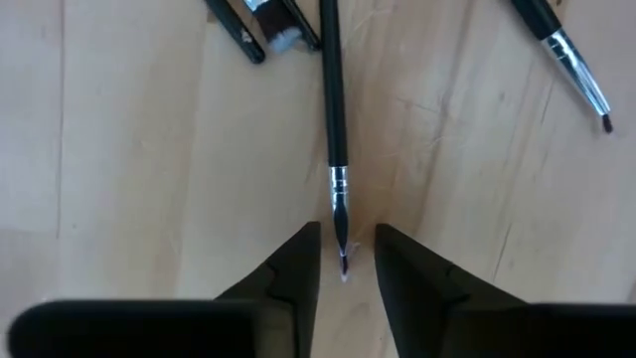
At what distance from the camera does the point at (115, 48) appear? No need to be exact. Tell me briefly.
Depth: 0.09 m.

Find the distance between the brush seen at (332, 109) and the camera. No need to be exact. Answer in a sentence.
It's 0.09 m away.

Judging from the image, how far is the point at (534, 64) from the brush seen at (332, 109)? No need to be exact. Tell me briefly.
Close to 0.06 m.

Determine the distance from the point at (582, 33) to the point at (164, 246). No need to be exact. Answer in a sentence.
That's roughly 0.14 m.

Is the point at (19, 187) out past 0.2 m from the camera? (Y/N)
N

Camera-to-point at (582, 33) range? No need to be exact. Tell me briefly.
Close to 0.08 m.

Quick one: depth of the point at (164, 246)? No need to be exact. Answer in a sentence.
I'd say 0.10 m.

